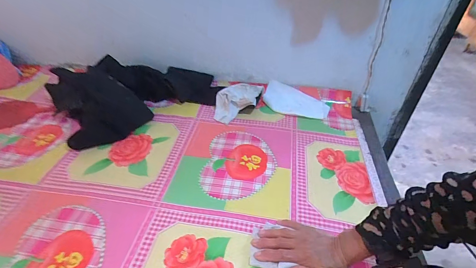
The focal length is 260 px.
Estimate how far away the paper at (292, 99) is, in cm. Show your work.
Edge pixels: (264, 92), (327, 117)
True size ~ 21.4 cm
Size in pixels = sqrt((327 - 264)**2 + (117 - 92)**2) = 68 px
Depth = focal length * true size / size in pixels = 260 * 21.4 / 68 = 81.8 cm
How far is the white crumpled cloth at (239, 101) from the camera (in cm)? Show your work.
Edge pixels: (213, 117), (263, 86)
True size ~ 18.2 cm
Size in pixels = sqrt((263 - 213)**2 + (117 - 86)**2) = 59 px
Depth = focal length * true size / size in pixels = 260 * 18.2 / 59 = 80.2 cm
